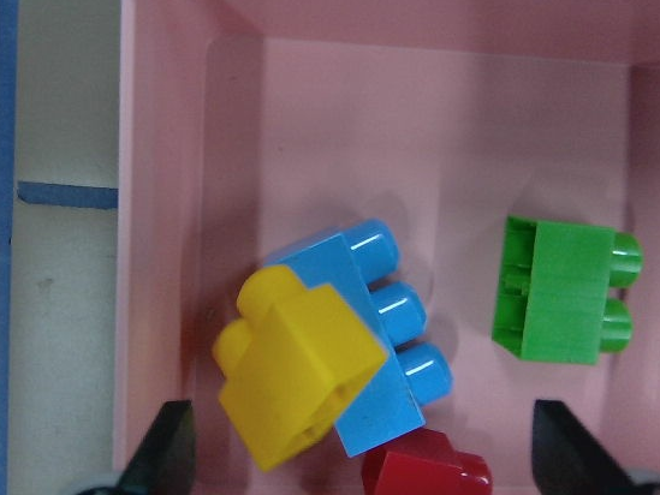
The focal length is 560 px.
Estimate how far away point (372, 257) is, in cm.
24.6
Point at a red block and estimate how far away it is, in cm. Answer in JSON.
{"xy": [430, 471], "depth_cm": 25.4}
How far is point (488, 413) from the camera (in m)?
0.29
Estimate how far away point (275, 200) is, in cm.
26.9
